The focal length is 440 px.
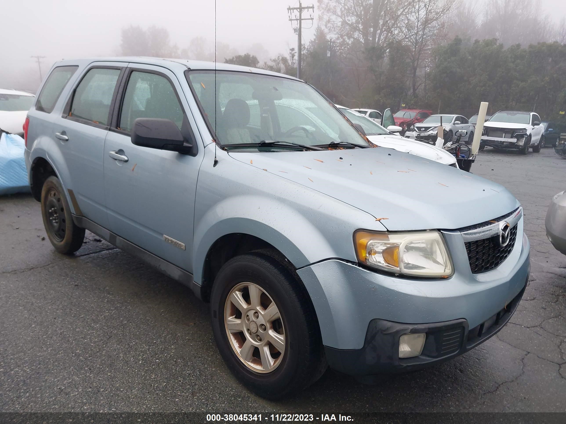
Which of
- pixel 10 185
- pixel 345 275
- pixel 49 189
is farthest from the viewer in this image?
pixel 10 185

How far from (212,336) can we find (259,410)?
0.82m

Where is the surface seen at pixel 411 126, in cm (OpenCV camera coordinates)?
(680, -454, 2331)

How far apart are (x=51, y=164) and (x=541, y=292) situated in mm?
4570

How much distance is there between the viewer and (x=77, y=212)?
150 inches

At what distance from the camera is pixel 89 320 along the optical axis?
124 inches

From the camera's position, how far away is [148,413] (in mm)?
2246

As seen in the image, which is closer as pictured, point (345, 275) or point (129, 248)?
point (345, 275)

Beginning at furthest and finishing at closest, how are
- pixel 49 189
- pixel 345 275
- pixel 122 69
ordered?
pixel 49 189 → pixel 122 69 → pixel 345 275

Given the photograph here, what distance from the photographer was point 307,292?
2.05 meters

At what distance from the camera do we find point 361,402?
7.91ft

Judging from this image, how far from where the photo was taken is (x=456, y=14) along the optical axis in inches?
2420

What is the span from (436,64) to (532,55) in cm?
635

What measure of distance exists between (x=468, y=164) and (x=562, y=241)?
16.1 ft

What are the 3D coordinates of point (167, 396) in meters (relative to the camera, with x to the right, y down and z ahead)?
(-0.62, 1.00, 2.38)

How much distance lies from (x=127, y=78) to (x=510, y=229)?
285 cm

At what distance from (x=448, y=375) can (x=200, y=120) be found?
220 cm

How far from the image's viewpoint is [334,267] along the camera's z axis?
76.7 inches

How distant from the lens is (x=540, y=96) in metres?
30.4

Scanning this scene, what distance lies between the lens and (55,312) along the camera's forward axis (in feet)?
10.6

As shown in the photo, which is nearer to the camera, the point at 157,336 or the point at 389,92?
the point at 157,336

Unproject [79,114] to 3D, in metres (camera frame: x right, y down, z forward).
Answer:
(-1.74, -0.83, 3.77)

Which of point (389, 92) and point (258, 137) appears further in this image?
point (389, 92)
